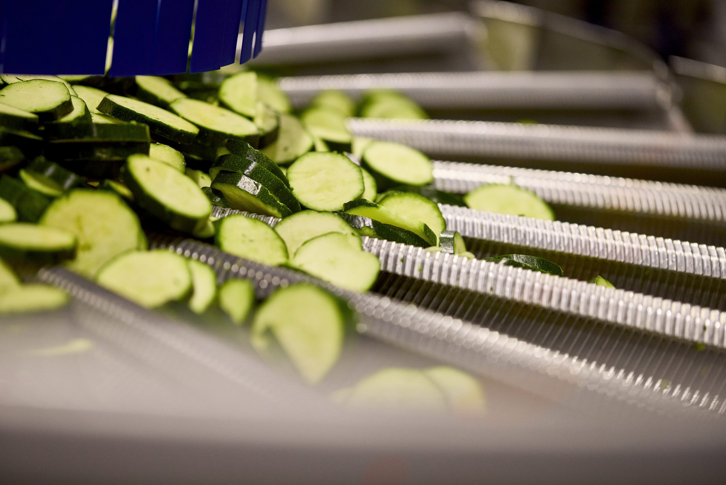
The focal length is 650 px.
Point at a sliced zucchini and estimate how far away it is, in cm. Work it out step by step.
Position in the image: (94, 226)
Opposite edges: (52, 201), (134, 249)
Span in pixels = sqrt((134 - 52)**2 + (249 - 201)**2) = 95 px
Real span ~ 4.6 cm
Depth = focal length * real span / span in pixels = 650 * 4.6 / 95 = 31.5 cm
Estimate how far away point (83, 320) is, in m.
0.289
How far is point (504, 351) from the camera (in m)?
0.314
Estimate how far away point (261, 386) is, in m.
0.278
